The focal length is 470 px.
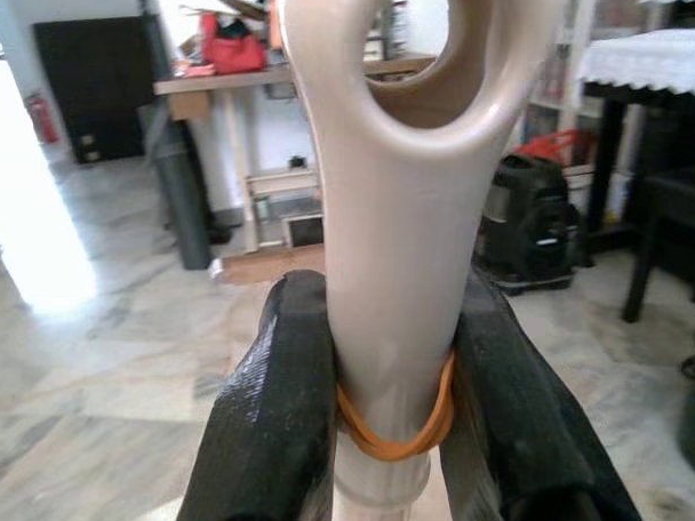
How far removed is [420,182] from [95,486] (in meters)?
1.172

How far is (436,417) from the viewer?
0.076m

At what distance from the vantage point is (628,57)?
48.12 inches

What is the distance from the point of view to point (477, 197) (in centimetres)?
6.1

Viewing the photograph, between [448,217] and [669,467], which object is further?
[669,467]

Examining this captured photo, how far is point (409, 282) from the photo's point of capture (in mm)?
62

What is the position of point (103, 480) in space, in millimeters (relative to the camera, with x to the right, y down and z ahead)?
(-519, 469, 986)

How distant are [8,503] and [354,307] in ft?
4.051

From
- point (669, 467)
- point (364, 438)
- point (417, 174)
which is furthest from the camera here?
point (669, 467)

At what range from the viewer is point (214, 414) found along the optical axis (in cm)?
6.4

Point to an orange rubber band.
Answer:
(394, 448)

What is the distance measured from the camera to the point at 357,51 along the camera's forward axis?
6.1 cm

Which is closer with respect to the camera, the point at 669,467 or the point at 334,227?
the point at 334,227

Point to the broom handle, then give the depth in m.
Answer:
[407, 216], 0.058 m

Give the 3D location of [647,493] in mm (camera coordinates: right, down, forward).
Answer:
(575, 446, 887)

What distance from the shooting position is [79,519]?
0.917 m

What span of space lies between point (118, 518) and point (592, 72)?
1.617 metres

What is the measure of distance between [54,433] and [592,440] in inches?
52.45

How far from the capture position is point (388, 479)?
0.302 feet
